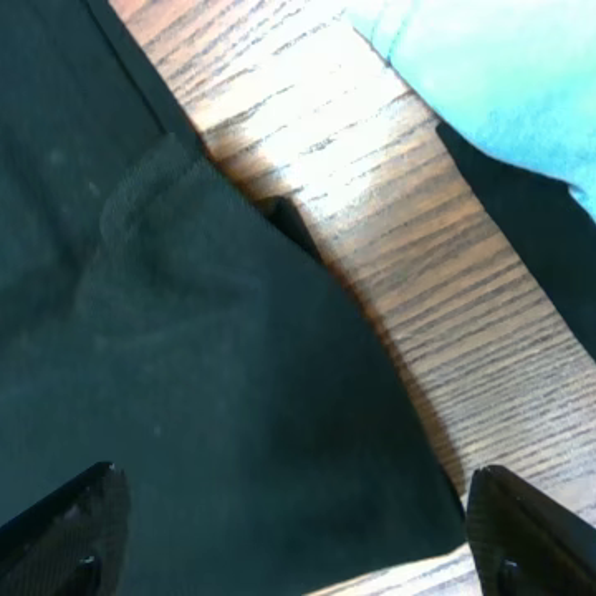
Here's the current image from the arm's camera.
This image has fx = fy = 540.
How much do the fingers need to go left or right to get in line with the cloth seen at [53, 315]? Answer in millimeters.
Left by 85 millimeters
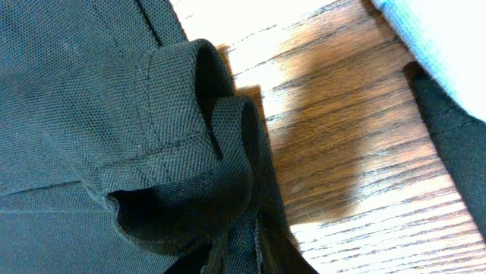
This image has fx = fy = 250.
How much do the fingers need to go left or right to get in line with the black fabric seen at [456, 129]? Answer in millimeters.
Right by 63 millimeters
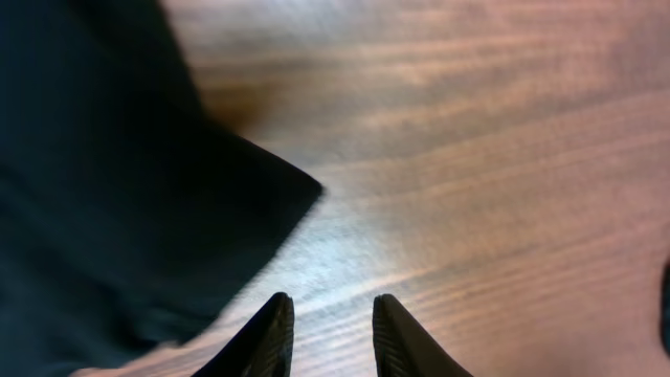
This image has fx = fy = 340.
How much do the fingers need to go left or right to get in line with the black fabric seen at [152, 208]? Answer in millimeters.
Left by 88 millimeters
